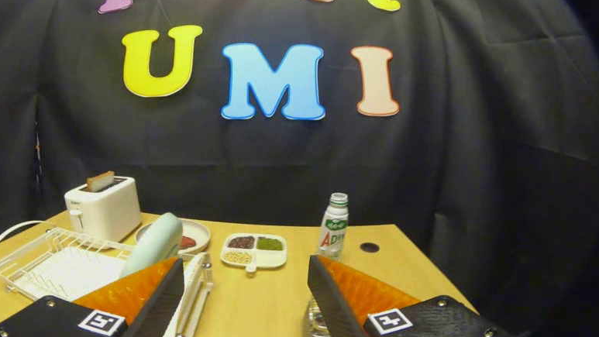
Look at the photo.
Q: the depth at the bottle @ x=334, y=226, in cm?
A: 49.5
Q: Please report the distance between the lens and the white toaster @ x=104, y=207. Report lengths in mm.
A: 452
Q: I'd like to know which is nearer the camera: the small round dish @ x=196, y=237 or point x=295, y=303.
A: point x=295, y=303
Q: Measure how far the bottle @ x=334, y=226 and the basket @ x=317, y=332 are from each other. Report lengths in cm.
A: 26.7
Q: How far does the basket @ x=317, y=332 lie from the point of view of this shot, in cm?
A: 24.9
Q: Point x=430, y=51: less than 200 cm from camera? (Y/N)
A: Y
